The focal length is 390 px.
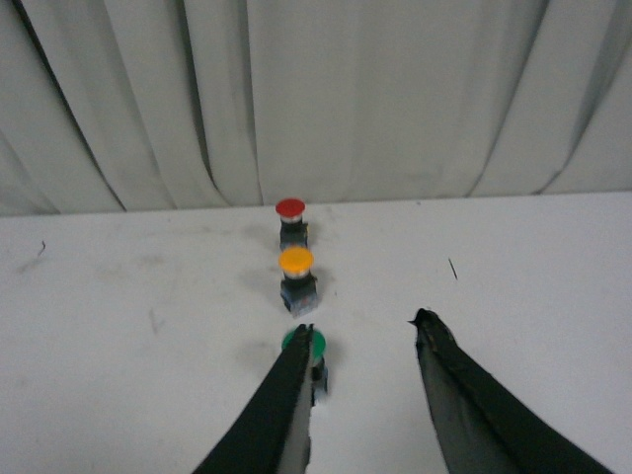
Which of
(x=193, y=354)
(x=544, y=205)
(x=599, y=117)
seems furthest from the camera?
(x=544, y=205)

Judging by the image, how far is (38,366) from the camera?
418 millimetres

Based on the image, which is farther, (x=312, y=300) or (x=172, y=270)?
(x=172, y=270)

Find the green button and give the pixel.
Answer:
(314, 346)

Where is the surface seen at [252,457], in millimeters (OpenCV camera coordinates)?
(-10, 33, 60)

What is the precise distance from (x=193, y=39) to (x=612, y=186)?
2.130 feet

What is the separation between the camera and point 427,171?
0.584m

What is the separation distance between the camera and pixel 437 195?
0.621 metres

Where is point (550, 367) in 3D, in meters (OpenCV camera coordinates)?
(0.236, 0.127, 0.392)

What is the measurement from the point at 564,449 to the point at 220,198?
59.9 centimetres

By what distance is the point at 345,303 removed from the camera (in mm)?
469

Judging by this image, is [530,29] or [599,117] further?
[599,117]

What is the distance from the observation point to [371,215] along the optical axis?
23.85 inches

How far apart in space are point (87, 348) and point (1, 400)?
0.084 meters

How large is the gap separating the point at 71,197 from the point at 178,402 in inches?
16.13

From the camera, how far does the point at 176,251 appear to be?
559 millimetres

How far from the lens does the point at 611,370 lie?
38.7 centimetres

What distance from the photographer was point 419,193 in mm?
618
